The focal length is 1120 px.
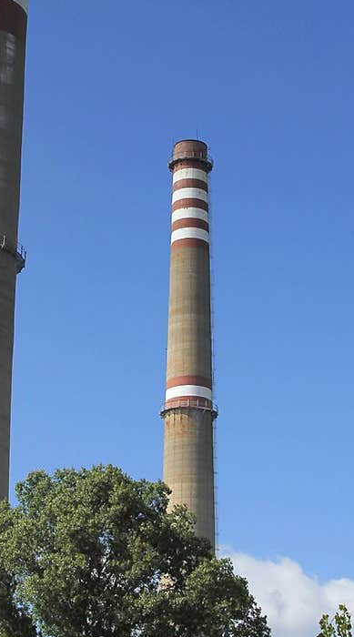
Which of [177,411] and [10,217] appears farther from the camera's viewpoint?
[177,411]

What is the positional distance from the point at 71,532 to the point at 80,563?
42.4 inches

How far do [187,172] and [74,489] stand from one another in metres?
38.3

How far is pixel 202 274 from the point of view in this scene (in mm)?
65611

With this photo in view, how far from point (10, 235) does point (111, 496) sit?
41.5ft

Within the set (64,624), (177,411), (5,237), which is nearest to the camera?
(64,624)

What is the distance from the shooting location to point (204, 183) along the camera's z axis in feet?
225

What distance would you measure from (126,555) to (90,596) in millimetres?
1555

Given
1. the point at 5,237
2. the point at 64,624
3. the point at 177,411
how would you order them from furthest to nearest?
the point at 177,411 > the point at 5,237 > the point at 64,624

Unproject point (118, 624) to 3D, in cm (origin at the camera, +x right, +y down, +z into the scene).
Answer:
(-165, 866, 3147)

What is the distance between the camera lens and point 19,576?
3301 centimetres

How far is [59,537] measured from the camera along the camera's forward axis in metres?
31.6

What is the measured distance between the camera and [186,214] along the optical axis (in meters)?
67.3

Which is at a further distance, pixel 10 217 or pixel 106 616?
pixel 10 217

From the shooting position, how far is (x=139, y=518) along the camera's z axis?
1309 inches

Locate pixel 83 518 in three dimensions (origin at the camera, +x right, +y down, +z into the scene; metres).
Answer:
(-2.67, 5.70, 31.79)

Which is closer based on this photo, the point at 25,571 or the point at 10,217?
the point at 25,571

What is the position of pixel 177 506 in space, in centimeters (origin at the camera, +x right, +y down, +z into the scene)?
(3, 588, 3483)

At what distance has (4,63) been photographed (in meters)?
42.1

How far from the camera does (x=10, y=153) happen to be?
41882 millimetres

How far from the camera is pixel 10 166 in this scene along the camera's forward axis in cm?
4178

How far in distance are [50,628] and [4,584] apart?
2554mm

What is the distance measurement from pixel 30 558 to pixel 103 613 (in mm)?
2676
